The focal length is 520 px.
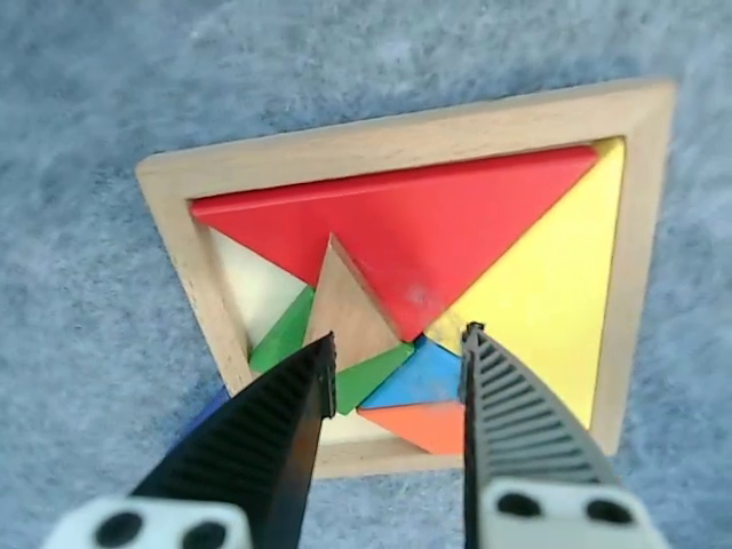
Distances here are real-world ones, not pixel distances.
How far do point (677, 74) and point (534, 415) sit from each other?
8.2 centimetres

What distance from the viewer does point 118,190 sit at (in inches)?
5.19

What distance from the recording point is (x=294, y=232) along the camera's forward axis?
0.414 feet

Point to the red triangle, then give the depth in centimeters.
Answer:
(435, 219), 12.3 centimeters

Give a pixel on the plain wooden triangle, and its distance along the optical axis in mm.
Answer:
(345,310), 134 mm

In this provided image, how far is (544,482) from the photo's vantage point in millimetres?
79

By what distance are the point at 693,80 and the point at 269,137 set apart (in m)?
0.10

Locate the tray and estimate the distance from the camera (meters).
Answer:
(641, 229), 0.125 meters

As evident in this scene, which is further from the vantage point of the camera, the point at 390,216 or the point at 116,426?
the point at 116,426

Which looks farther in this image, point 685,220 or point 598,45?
point 685,220

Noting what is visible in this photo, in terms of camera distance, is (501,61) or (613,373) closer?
(501,61)

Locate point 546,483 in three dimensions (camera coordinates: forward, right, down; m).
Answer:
(0.079, 0.027, 0.032)

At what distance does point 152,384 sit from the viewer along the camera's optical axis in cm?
17.0

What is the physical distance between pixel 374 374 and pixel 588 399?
0.215 ft

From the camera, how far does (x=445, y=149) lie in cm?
11.4

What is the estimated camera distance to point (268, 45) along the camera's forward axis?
113 millimetres

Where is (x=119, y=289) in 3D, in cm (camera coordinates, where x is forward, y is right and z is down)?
(14.9, -7.1, 0.4)

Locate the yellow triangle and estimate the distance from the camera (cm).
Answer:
(561,297), 13.6 cm

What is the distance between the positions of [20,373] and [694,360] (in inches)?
8.38

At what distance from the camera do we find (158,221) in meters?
0.13

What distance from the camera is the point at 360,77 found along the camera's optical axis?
0.381 ft
